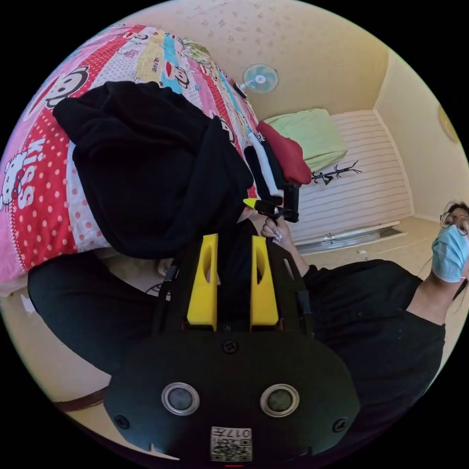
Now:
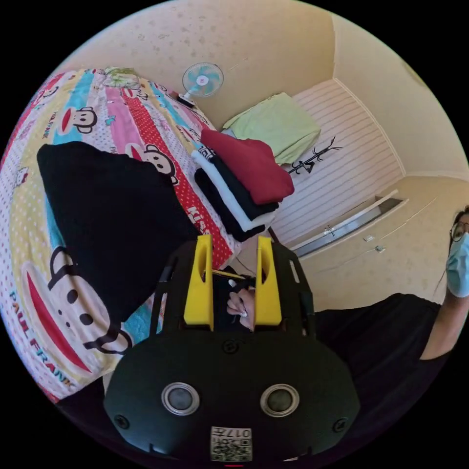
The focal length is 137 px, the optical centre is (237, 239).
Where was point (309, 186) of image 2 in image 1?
[322, 197]
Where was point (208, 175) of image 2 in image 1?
[256, 152]
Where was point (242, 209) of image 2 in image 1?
[274, 180]
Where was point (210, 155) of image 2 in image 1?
[263, 139]
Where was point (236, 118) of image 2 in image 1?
[276, 118]
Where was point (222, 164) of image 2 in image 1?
[269, 148]
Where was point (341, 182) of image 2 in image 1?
[352, 202]
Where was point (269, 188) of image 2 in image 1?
[295, 172]
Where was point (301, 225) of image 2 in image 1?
[305, 230]
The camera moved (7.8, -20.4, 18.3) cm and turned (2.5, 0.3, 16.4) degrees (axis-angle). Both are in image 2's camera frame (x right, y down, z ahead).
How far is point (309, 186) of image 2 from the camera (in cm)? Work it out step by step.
In image 1: (322, 197)
Lens distortion: too large to triangulate
Depth by eye ≈ 210.4 cm
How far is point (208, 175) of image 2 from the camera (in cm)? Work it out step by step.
In image 1: (256, 152)
Lens distortion: too large to triangulate
Depth by eye ≈ 47.1 cm
